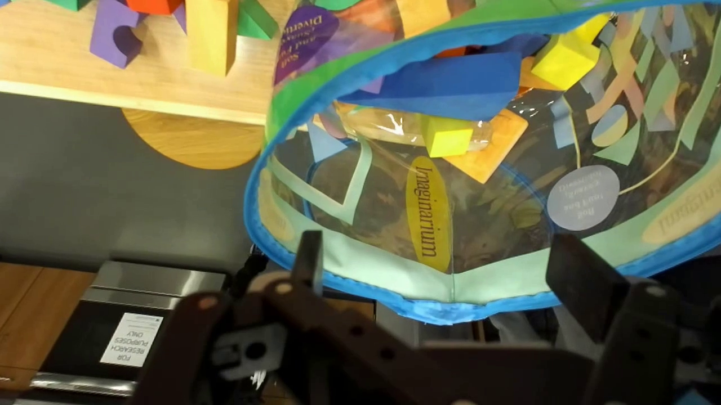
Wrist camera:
- Depth-wise, the surface at (18, 152) or the surface at (635, 108): which comes first?
- the surface at (635, 108)
- If I'm looking through this camera, how far away is the surface at (546, 287)? Roughly is fine. Write numbers in words.
- thirty-two centimetres
- Next, the distance between the surface at (405, 57) and the surface at (18, 152). Roughly is fine. Write numbers in words.
- two hundred thirteen centimetres
- For the surface at (405, 57) and the surface at (194, 352), how much farther from the camera is the first? Roughly is fine. Write numbers in words.
- eight centimetres
- Depth to the surface at (673, 54), please. Roughly is fine. Write numbers in words.
- twenty-seven centimetres
- i need the depth for the surface at (106, 272)
Roughly is fine. Write numbers in words.
- two hundred eighteen centimetres
